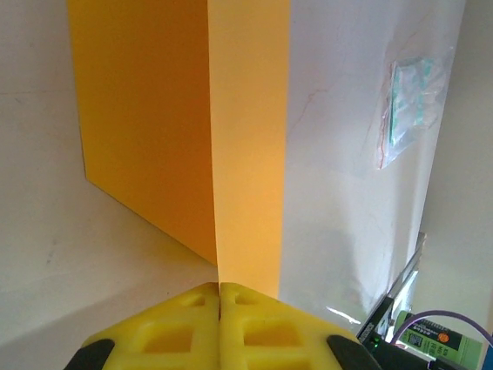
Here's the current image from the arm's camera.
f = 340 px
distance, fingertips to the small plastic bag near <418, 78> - 313 millimetres
